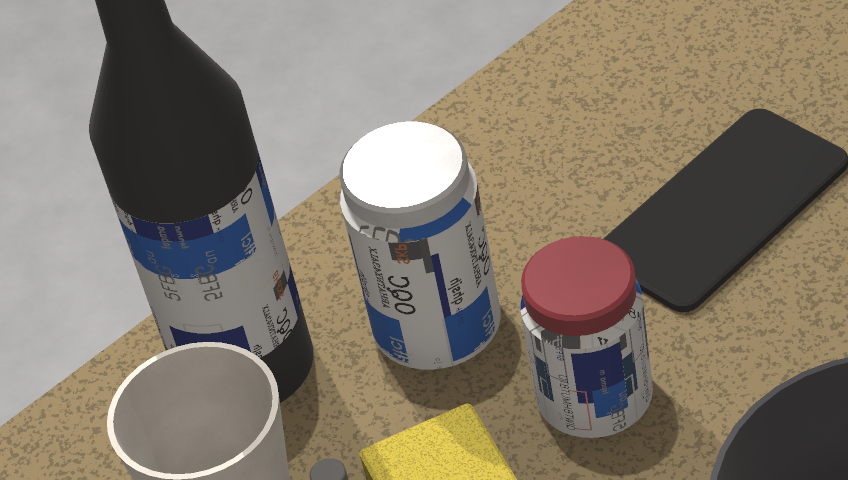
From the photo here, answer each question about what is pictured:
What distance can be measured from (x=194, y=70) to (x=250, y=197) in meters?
0.08

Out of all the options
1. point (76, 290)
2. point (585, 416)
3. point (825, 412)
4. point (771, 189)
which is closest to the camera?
point (825, 412)

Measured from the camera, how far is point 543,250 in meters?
1.09

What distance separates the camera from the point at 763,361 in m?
1.15

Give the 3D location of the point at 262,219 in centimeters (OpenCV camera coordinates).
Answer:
(-8.0, -1.0, 109.8)

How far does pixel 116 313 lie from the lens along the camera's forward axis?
218.7 cm

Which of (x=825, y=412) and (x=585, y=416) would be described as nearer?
(x=825, y=412)

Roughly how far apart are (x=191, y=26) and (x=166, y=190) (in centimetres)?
144.4

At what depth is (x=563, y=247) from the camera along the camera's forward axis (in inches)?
42.99

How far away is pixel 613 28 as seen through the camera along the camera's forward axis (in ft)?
4.40

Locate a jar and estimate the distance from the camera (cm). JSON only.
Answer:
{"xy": [420, 245], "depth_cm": 110.0}

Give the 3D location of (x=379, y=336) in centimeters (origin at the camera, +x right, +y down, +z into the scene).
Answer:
(-2.4, 5.1, 117.1)

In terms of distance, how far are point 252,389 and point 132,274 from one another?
117.2 cm

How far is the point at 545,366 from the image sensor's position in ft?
3.59

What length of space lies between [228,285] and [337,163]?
118.8cm

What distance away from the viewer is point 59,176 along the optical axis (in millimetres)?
2335

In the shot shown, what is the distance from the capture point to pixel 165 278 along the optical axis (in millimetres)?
1100

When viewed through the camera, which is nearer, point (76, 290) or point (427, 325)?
point (427, 325)
